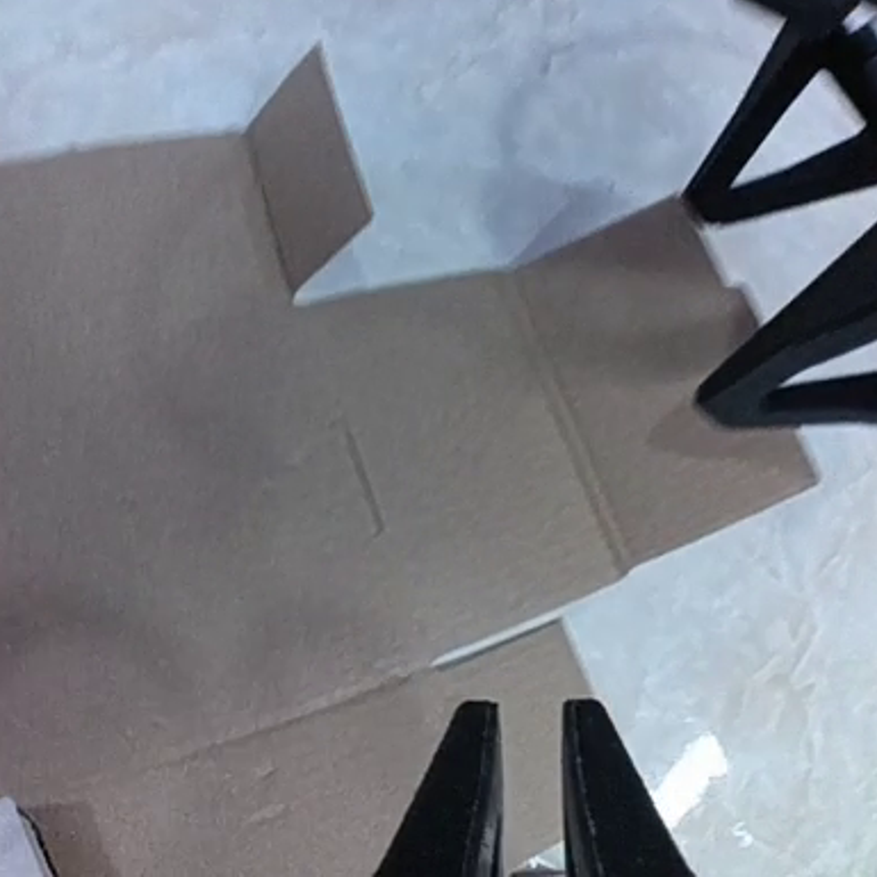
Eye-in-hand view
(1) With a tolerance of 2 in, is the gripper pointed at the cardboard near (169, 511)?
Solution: No
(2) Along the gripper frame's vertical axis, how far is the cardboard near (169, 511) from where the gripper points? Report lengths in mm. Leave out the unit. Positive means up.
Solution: -31
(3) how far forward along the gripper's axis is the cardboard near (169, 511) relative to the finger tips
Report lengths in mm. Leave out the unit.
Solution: 80
